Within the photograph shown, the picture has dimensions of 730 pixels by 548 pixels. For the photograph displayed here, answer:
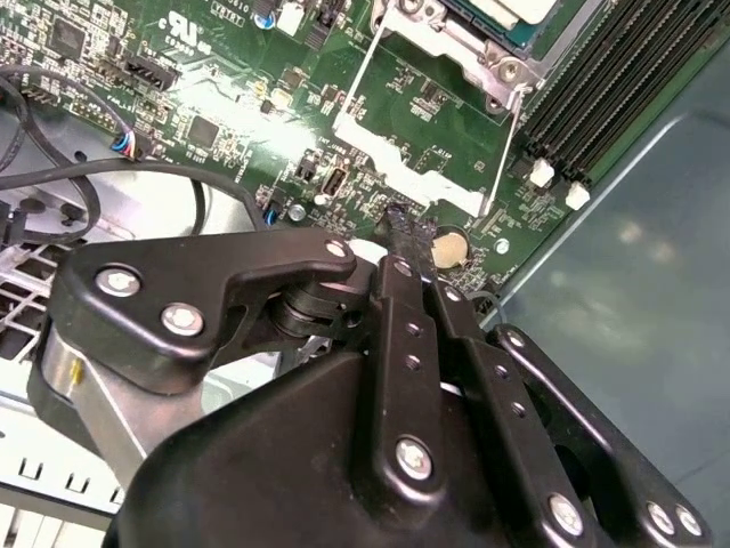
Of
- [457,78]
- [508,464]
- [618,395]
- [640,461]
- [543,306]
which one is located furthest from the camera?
[543,306]

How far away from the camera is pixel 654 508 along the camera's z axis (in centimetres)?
8.2

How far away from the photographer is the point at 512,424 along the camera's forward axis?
0.080m

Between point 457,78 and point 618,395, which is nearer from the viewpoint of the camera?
point 618,395

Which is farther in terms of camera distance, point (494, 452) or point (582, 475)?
point (582, 475)

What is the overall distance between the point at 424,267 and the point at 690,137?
0.405ft

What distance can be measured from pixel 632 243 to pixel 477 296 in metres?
0.072

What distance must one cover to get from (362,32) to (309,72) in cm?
2.5

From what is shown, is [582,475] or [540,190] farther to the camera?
[540,190]

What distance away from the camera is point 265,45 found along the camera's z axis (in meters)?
0.175

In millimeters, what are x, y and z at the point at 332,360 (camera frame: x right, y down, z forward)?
(-6, 17, 85)

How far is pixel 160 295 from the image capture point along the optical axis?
7.3 cm

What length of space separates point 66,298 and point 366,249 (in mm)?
89

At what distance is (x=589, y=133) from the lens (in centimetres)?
19.0

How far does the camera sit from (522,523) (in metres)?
0.065

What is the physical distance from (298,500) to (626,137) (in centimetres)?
20.2

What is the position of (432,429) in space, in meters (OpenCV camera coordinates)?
(0.011, 0.024, 0.069)

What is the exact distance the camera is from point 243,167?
20.2cm

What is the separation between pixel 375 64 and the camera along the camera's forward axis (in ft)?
0.588

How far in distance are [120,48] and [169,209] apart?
7.7 cm

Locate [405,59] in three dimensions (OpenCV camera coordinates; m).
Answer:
(0.017, -0.084, 0.178)

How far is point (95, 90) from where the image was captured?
184 mm

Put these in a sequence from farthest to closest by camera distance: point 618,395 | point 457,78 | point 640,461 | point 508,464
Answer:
point 457,78
point 618,395
point 640,461
point 508,464
